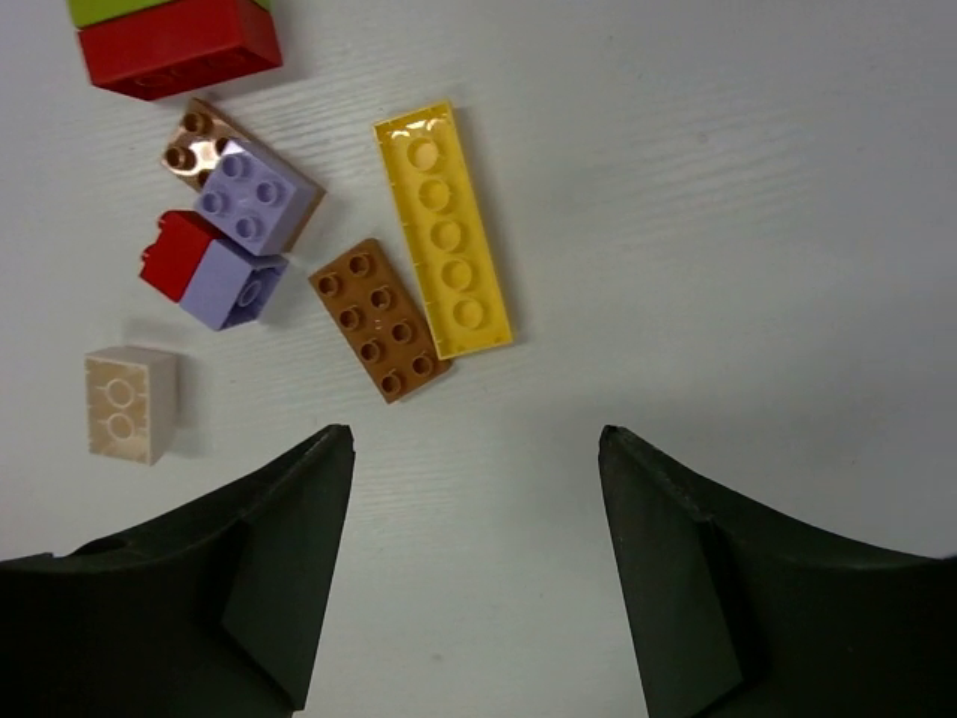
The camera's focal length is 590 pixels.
Give the depth of the long yellow plate seen at (441, 228) relative to the camera.
Answer:
231 millimetres
What's the minimum gripper opening that fits around the long yellow plate seen at (441, 228)?
Answer:
31 millimetres
Is the breadth of the orange-brown plate seen at (379, 319) smaller than 78 millimetres? Write 1 for yes and 0 for no.
Answer:
1
I'd like to know which is nearer the camera: the beige brick seen at (127, 401) or the red brick seen at (180, 45).
Answer:
the red brick
Which of these two is the bigger thing: the long yellow plate seen at (441, 228), the beige brick seen at (127, 401)?
Answer:
the long yellow plate
Roughly how long would you say the orange-brown plate seen at (379, 319) is?
Answer:
62 millimetres
